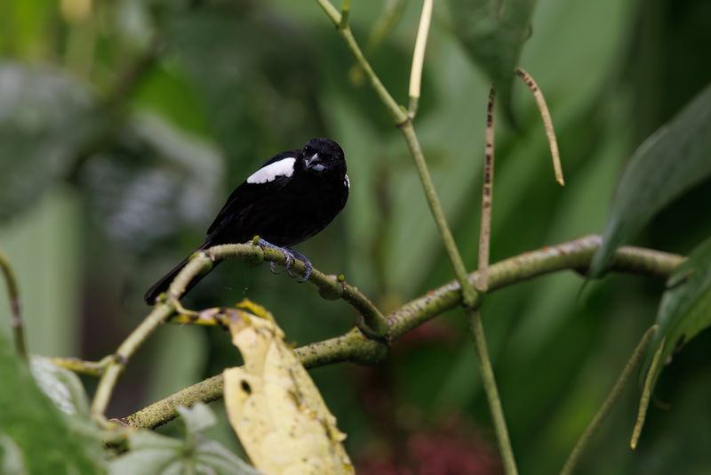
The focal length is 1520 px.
Q: Depth-wise, the spot at pixel 641,180 or the bird perched on branch located at 279,205: which comes first?
A: the spot at pixel 641,180
Q: For this photo, is the green branch located at 425,311 or the spot at pixel 655,7 closer to the camera?
A: the green branch located at 425,311
Q: How much distance lies between the spot at pixel 333,185 and the spot at pixel 663,16, point to point in cm?
A: about 35 centimetres
Q: Which has more distance from the camera: the spot at pixel 663,16 or the spot at pixel 333,185?
A: the spot at pixel 663,16
Q: Length of the straight line joining the green branch located at 425,311 and the bird perched on branch located at 279,205 in cm?
A: about 13 centimetres
